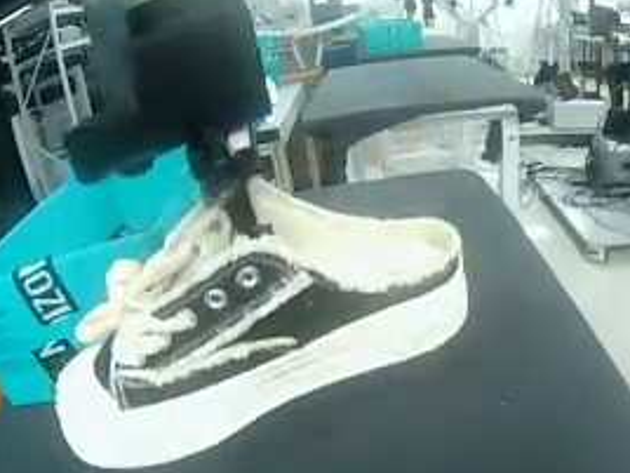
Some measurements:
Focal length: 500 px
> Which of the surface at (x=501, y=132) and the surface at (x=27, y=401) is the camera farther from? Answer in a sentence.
Comparing how far the surface at (x=501, y=132) and the surface at (x=27, y=401) are from the camera, the farther is the surface at (x=501, y=132).
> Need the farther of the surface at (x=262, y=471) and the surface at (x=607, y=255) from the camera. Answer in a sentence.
Out of the surface at (x=262, y=471) and the surface at (x=607, y=255), the one further from the camera is the surface at (x=607, y=255).
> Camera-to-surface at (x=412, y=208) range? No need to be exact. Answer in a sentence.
The surface at (x=412, y=208) appears at a camera distance of 0.7 meters.
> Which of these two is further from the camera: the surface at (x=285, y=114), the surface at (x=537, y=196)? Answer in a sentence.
Looking at the surface at (x=285, y=114) and the surface at (x=537, y=196), the one further back is the surface at (x=537, y=196).
